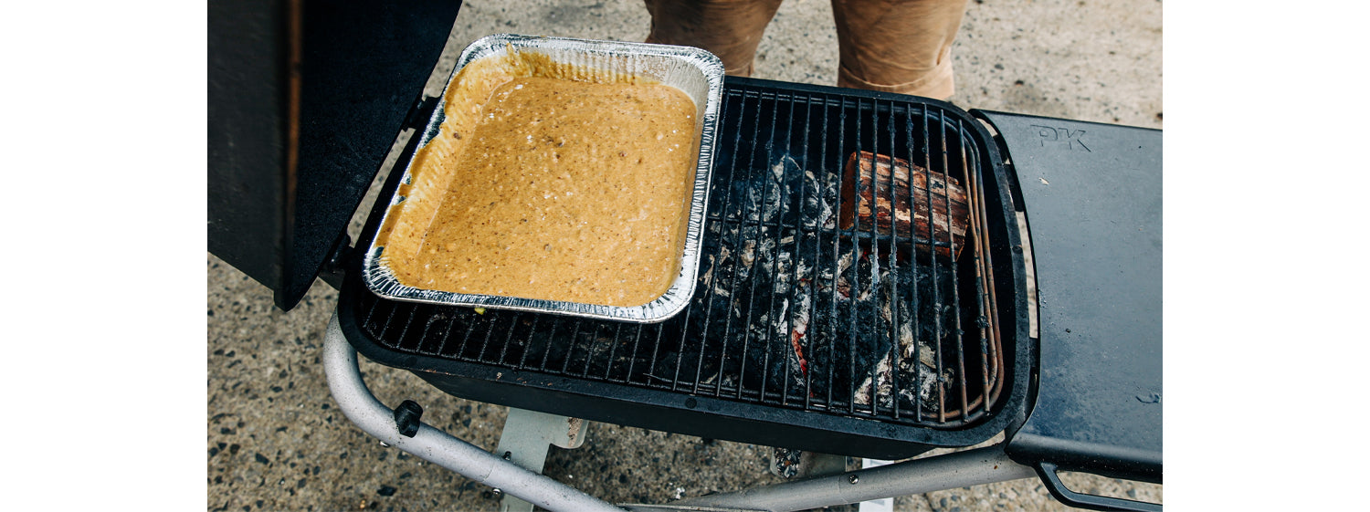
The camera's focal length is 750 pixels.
(1) Roughly how long would you say the smoking wood chunk located at [901, 202] is (centimetres)? Digits only.
Solution: 10.9
(2) Edge to edge, how wide is the aluminum foil pan located at [594, 62] (centimetres)? Digits only.
Solution: 29.9
(3) Width of the smoking wood chunk located at [901, 202] please. In centimetres, please. Digits only.
Solution: 6.4
